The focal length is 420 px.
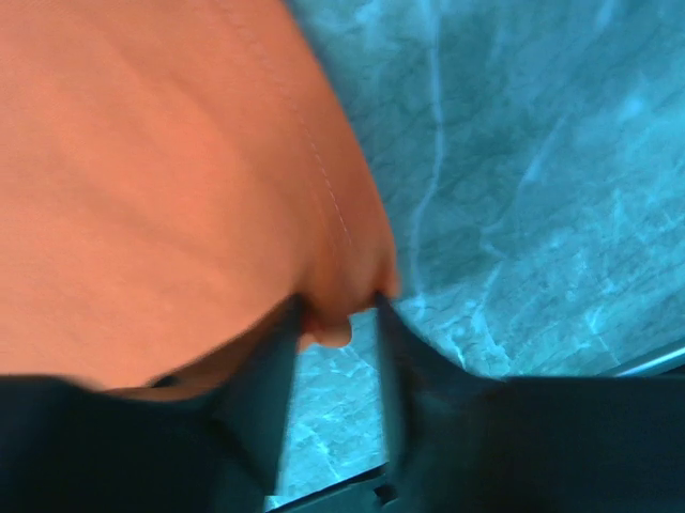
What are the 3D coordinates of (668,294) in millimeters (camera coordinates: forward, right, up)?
(162, 123, -16)

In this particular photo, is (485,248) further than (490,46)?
Yes

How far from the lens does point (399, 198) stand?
132mm

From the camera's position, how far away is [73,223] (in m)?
0.128

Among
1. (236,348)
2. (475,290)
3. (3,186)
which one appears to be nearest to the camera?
(236,348)

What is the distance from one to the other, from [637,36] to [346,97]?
79 mm

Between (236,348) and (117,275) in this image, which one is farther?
(117,275)

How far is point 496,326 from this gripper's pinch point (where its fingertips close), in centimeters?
6.5

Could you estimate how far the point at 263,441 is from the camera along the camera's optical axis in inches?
3.23

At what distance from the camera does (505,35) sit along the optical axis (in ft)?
0.356

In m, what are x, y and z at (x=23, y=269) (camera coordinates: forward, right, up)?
(0.136, -0.107, -0.005)

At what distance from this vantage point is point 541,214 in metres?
0.138

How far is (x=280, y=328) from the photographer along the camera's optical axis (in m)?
0.111

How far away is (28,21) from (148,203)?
0.165 ft

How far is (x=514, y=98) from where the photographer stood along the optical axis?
4.62 inches

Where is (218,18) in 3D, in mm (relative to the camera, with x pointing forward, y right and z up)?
(100, -32, 57)

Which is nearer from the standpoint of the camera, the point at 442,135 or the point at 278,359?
the point at 278,359

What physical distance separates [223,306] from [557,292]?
0.123 m

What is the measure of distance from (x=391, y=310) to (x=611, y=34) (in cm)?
9.6

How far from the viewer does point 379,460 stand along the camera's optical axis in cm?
21.1

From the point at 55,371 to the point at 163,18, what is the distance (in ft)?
0.454

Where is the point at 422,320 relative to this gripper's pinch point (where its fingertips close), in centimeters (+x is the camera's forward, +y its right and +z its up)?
(1.1, 3.2, -0.7)

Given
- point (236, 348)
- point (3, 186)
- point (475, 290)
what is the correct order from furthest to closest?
point (475, 290), point (3, 186), point (236, 348)

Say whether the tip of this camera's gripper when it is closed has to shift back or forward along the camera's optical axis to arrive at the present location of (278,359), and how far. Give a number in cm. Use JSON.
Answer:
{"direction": "back", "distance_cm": 5.2}

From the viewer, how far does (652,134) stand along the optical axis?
12.6cm

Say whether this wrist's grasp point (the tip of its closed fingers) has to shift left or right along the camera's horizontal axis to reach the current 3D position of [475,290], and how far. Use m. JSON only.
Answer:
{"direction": "right", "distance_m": 0.051}

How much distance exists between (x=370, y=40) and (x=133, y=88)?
6.2 centimetres
